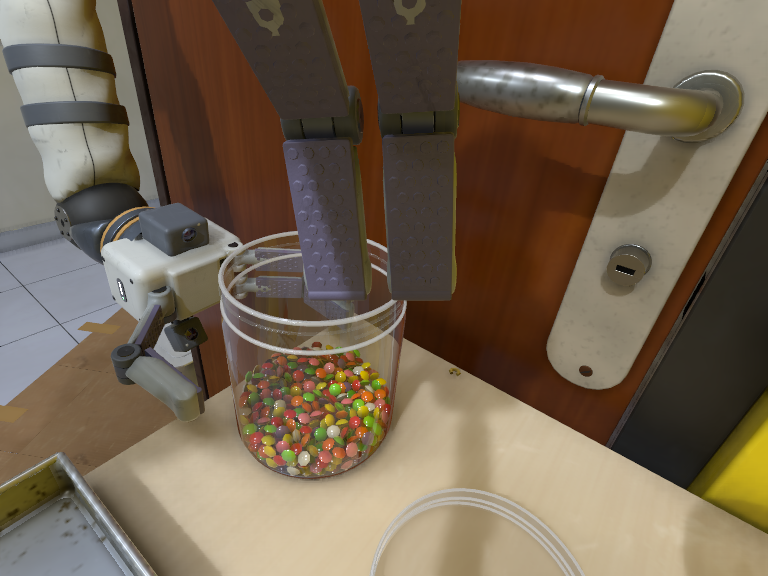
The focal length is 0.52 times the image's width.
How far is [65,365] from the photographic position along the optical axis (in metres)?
1.293

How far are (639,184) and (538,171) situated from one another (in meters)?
0.059

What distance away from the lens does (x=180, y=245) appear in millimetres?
285

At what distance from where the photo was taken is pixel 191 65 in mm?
451

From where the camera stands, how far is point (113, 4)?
1.818 meters

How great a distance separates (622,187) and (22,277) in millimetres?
2174

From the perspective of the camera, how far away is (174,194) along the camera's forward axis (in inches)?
23.07

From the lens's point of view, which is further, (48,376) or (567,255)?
(48,376)

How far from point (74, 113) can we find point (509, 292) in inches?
13.98

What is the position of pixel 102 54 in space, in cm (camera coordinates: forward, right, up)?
(32.1, -22.0, 18.3)

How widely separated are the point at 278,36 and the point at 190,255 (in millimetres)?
242

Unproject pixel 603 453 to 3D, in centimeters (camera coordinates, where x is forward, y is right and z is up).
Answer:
(26.8, 14.3, -10.8)

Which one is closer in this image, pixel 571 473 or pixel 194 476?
pixel 194 476

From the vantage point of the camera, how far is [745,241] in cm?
21.3

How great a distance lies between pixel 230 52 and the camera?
1.328 feet

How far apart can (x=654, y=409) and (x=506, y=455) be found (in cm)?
10.7

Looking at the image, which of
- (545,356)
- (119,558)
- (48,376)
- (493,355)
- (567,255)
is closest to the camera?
(119,558)

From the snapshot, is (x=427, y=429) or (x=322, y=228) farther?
(x=427, y=429)

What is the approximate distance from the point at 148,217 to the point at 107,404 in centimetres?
116.4

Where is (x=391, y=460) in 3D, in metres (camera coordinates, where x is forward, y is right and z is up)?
(0.250, 0.005, -0.105)

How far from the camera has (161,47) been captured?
18.60 inches

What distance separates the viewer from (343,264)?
4.77 inches

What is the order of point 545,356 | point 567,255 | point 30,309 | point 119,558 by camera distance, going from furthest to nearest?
point 30,309 > point 545,356 > point 567,255 > point 119,558
